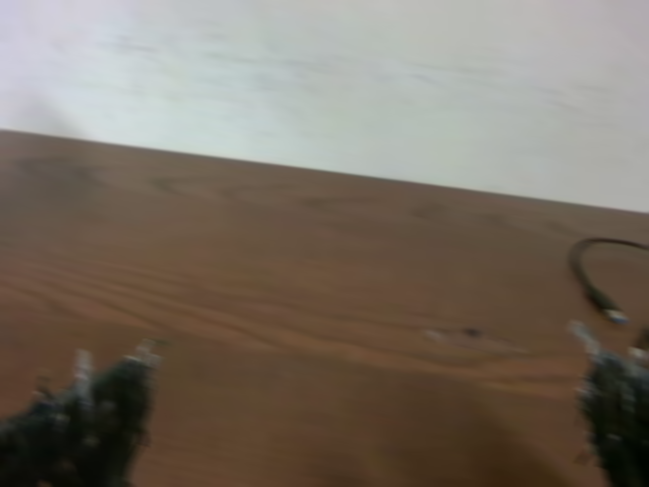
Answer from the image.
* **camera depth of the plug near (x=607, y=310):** 37.7 centimetres
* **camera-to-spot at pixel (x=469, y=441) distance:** 27.2 centimetres
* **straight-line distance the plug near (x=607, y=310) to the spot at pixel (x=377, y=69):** 37.9 centimetres
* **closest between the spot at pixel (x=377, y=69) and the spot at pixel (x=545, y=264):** the spot at pixel (x=545, y=264)
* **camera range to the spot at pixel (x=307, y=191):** 57.3 centimetres
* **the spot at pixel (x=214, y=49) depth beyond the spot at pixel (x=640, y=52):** 11.0 centimetres
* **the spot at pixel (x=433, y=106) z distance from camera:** 55.5 centimetres
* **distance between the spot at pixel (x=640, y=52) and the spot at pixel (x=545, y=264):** 27.6 centimetres
